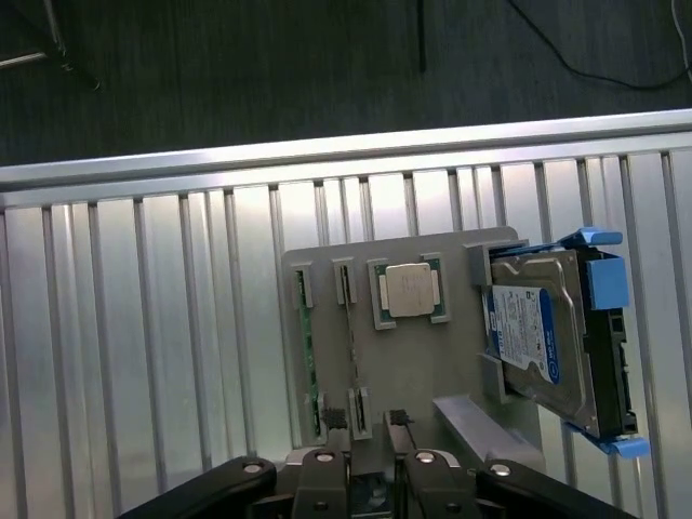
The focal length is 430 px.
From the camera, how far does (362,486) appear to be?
1.056ft

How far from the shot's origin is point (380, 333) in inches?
14.37

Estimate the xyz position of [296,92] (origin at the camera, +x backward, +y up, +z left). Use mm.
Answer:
(-1239, 503, 141)

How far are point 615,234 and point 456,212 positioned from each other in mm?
176

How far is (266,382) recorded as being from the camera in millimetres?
370

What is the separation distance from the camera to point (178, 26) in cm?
124.0

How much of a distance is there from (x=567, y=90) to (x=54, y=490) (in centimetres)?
149.7

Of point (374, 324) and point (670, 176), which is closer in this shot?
point (374, 324)

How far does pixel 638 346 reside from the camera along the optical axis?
38.3 centimetres

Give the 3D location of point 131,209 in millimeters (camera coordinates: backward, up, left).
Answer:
(-371, 48, 187)

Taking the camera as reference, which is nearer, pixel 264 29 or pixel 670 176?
pixel 670 176

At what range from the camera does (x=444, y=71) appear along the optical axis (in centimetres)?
126.9

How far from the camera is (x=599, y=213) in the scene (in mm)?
385

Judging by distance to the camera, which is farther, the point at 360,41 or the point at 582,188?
the point at 360,41

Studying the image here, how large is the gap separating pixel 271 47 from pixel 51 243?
3.531ft

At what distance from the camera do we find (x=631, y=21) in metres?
1.313

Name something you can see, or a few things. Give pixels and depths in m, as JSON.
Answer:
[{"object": "square silver CPU", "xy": [409, 291], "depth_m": 0.355}]

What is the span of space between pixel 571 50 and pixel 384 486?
1.443 m
